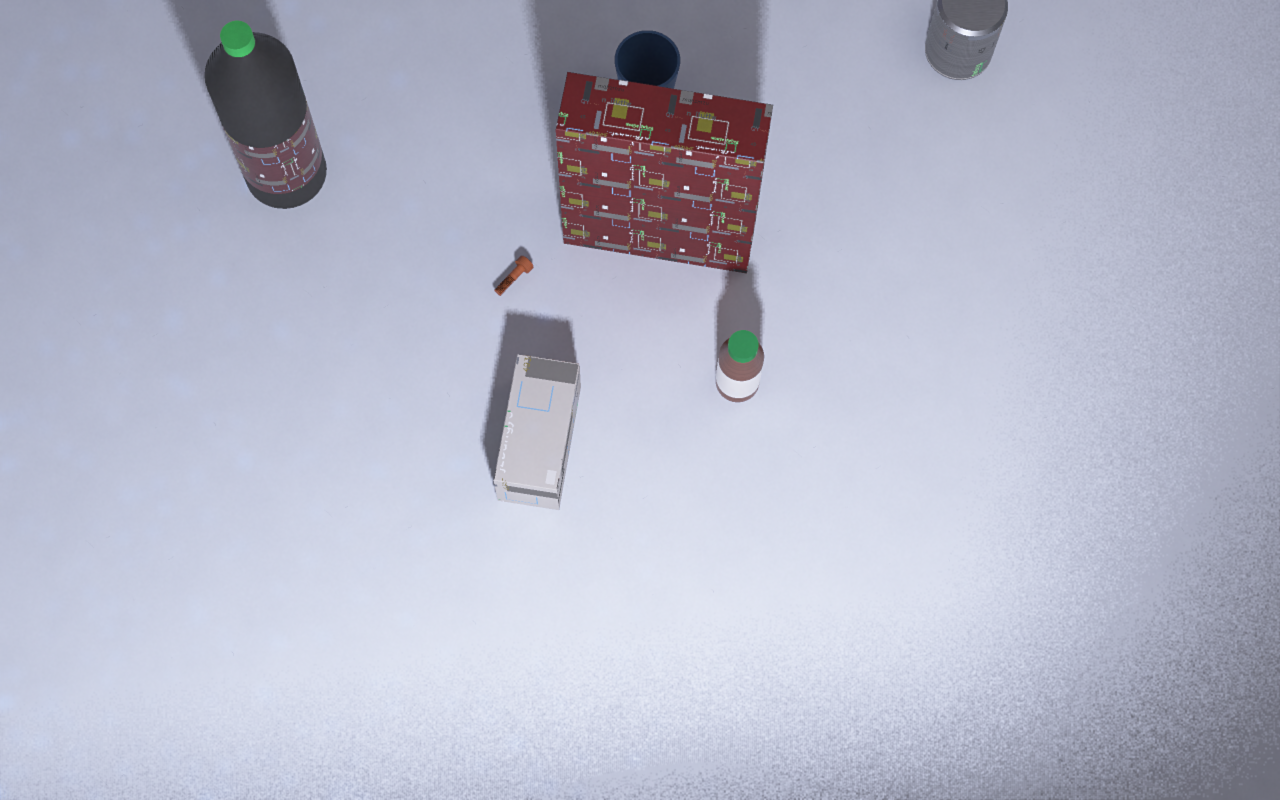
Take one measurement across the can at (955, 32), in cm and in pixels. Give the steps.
Actual size ≈ 7.3 cm
Edge pixels: (930, 25), (996, 44)
Size in pixels = √((996 - 930)² + (44 - 25)²) = 69 px
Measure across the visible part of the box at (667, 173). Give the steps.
Actual size ≈ 19.8 cm
Edge pixels: (557, 156), (760, 189)
Size in pixels = √((760 - 557)² + (189 - 156)²) = 206 px
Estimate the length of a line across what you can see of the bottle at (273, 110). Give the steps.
Actual size ≈ 8.5 cm
Edge pixels: (223, 127), (305, 100)
Size in pixels = √((305 - 223)² + (127 - 100)²) = 86 px
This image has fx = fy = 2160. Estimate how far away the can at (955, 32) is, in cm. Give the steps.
Depth = focal length · actual size / size in pixels = 2160 · 7.3 / 69 = 228.5 cm
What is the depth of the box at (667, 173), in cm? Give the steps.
Depth = focal length · actual size / size in pixels = 2160 · 19.8 / 206 = 207.6 cm
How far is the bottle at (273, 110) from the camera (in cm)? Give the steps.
Depth = focal length · actual size / size in pixels = 2160 · 8.5 / 86 = 213.5 cm
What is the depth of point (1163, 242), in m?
2.293
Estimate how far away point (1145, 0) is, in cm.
238.1
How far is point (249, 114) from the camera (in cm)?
207.7
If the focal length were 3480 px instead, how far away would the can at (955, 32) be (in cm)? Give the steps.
Depth = focal length · actual size / size in pixels = 3480 · 7.3 / 69 = 368.2 cm
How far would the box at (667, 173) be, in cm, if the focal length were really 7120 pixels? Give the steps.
Depth = focal length · actual size / size in pixels = 7120 · 19.8 / 206 = 684.3 cm
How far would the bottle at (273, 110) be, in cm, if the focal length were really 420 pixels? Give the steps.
Depth = focal length · actual size / size in pixels = 420 · 8.5 / 86 = 41.5 cm
